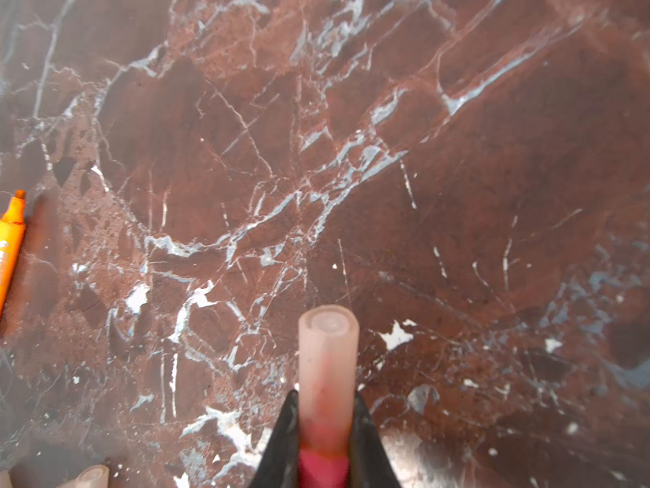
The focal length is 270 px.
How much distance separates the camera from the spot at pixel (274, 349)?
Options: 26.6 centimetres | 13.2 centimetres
13.2 centimetres

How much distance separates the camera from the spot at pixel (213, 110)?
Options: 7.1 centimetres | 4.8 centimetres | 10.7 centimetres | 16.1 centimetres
16.1 centimetres

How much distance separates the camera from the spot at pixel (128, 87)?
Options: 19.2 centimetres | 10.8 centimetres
19.2 centimetres

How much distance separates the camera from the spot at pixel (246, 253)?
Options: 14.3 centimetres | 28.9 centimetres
14.3 centimetres

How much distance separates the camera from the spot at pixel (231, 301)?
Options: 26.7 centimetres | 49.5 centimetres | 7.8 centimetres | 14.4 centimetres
14.4 centimetres

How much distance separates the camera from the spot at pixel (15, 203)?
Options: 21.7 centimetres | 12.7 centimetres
21.7 centimetres

